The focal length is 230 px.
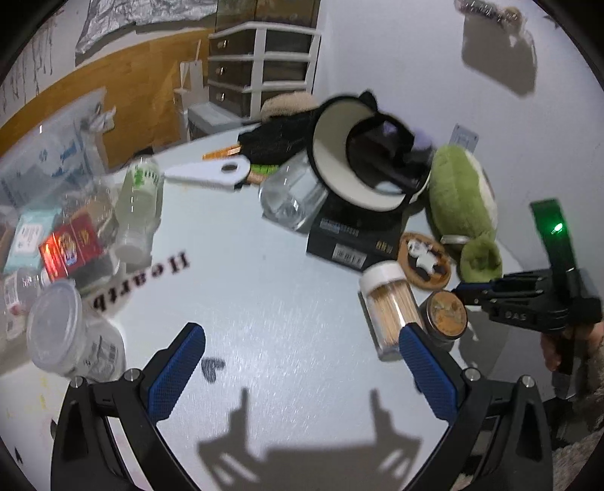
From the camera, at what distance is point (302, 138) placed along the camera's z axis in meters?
0.37

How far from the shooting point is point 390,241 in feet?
0.80

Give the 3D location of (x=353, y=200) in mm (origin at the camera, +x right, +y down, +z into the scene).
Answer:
(55, -60, 228)

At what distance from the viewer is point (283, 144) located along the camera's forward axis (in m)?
0.37

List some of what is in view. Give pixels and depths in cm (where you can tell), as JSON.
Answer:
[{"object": "toothpick jar", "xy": [389, 302], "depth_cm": 20.0}, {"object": "round tea tin", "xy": [447, 314], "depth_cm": 18.4}, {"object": "glass cup", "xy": [291, 196]}, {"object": "lidded plastic tub", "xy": [60, 332]}, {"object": "green-labelled bottle", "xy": [138, 204], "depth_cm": 24.4}]

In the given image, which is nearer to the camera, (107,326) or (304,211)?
(107,326)

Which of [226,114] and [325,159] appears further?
[226,114]

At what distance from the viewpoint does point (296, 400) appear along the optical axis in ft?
0.58

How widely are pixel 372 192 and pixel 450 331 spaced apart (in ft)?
0.65

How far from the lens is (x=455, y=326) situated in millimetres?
175

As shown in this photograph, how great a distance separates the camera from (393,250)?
0.24 metres

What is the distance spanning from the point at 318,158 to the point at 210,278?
176 mm

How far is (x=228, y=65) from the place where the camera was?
456 mm

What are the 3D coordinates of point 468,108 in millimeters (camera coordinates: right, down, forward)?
(315, -281, 277)

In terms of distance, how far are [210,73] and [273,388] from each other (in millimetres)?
863

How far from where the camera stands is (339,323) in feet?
0.74

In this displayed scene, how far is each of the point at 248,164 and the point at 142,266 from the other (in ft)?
0.78

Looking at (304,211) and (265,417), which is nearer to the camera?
(265,417)
